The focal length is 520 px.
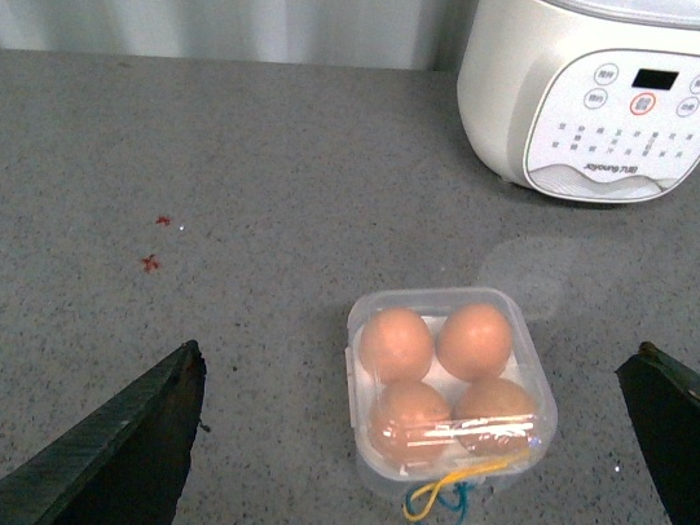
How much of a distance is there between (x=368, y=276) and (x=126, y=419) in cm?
33.2

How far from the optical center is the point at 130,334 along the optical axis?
14.17 inches

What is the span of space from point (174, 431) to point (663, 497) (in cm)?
7.8

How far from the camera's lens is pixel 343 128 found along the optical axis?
57.2cm

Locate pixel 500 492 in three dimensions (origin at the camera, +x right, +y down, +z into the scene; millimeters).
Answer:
(81, 124, 277)

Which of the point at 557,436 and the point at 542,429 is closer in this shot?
the point at 542,429

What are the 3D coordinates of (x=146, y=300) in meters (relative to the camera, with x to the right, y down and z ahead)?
(-0.149, 0.028, 0.383)

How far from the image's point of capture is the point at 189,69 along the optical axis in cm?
63.3

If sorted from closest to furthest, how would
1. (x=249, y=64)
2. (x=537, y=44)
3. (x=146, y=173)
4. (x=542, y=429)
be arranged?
(x=542, y=429), (x=537, y=44), (x=146, y=173), (x=249, y=64)

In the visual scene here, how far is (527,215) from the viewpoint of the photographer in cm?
47.1

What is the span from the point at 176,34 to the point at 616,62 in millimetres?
468

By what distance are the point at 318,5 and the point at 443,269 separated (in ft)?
1.177

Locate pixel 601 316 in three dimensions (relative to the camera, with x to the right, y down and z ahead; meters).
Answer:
(0.192, 0.041, 0.388)

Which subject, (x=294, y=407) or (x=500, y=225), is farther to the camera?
(x=500, y=225)

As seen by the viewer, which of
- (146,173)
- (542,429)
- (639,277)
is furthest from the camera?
(146,173)

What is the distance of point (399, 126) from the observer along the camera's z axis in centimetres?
58.7

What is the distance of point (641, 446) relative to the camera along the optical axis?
0.087 metres

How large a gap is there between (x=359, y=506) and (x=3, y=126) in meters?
0.506

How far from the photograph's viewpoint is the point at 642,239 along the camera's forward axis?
0.454m

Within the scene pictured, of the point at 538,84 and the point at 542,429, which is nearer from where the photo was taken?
the point at 542,429

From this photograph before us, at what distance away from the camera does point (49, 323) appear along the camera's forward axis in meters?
0.365

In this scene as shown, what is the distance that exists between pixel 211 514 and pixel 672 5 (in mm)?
430

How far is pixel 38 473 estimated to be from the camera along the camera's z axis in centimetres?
6.8
